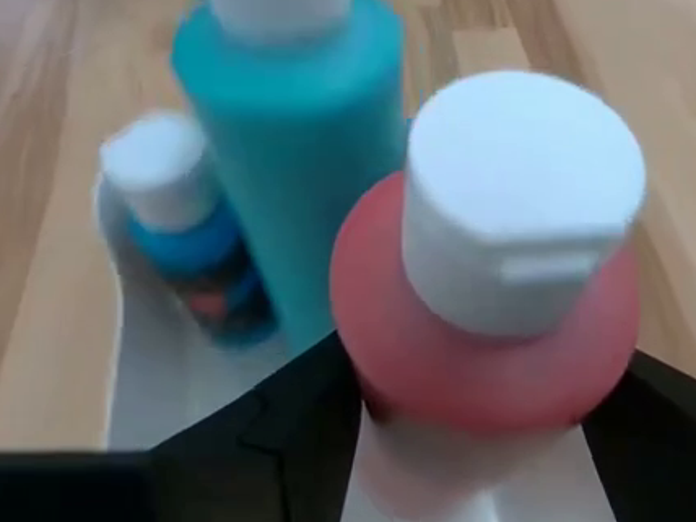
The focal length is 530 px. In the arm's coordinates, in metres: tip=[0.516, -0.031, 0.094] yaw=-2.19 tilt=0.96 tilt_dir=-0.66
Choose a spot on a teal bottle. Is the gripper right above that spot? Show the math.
Teal bottle: pixel (300, 109)
Going straight down, the gripper lands at: (469, 346)
Offset right in the picture ≈ -0.035 m
Offset up in the picture ≈ 0.032 m
Picture right, in the arm's axes = (cos(yaw), sin(yaw)) = (cos(-2.19), sin(-2.19)) = (-0.580, -0.814)
Picture up, in the arm's axes = (-sin(yaw), cos(yaw)) = (0.814, -0.580)
Move = offset right · picture right + offset up · picture up = -0.035 · (-0.580, -0.814) + 0.032 · (0.814, -0.580) = (0.046, 0.010) m
Target = tip + move = (0.516, -0.031) + (0.046, 0.010) = (0.562, -0.021) m
Distance to move = √(0.046² + 0.010²) = 0.047 m
Lined up (within 0.02 m)? 0.047 ≥ 0.02, so no
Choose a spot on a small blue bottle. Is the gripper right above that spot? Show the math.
Small blue bottle: pixel (184, 230)
Going straight down, the gripper lands at: (469, 346)
Offset right in the picture ≈ -0.078 m
Offset up in the picture ≈ 0.045 m
Picture right, in the arm's axes = (cos(yaw), sin(yaw)) = (cos(-2.19), sin(-2.19)) = (-0.580, -0.814)
Picture up, in the arm's axes = (-sin(yaw), cos(yaw)) = (0.814, -0.580)
Move = offset right · picture right + offset up · picture up = -0.078 · (-0.580, -0.814) + 0.045 · (0.814, -0.580) = (0.082, 0.037) m
Target = tip + move = (0.516, -0.031) + (0.082, 0.037) = (0.598, 0.006) m
Distance to move = √(0.082² + 0.037²) = 0.090 m
Lined up (within 0.02 m)? 0.090 ≥ 0.02, so no
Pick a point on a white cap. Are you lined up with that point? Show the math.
White cap: pixel (493, 314)
Going straight down, the gripper lands at: (469, 346)
Offset right in the picture ≈ -0.004 m
Offset up in the picture ≈ -0.017 m, after correcting for the viewing angle (in raw pixels, the point is above the landing spot)
Picture right, in the arm's axes = (cos(yaw), sin(yaw)) = (cos(-2.19), sin(-2.19)) = (-0.580, -0.814)
Picture up, in the arm's axes = (-sin(yaw), cos(yaw)) = (0.814, -0.580)
Move = offset right · picture right + offset up · picture up = -0.004 · (-0.580, -0.814) + (-0.017) · (0.814, -0.580) = (-0.012, 0.013) m
Target = tip + move = (0.516, -0.031) + (-0.012, 0.013) = (0.504, -0.018) m
Distance to move = √((-0.012)² + 0.013²) = 0.018 m
Lined up (within 0.02 m)? 0.018 < 0.02, so yes
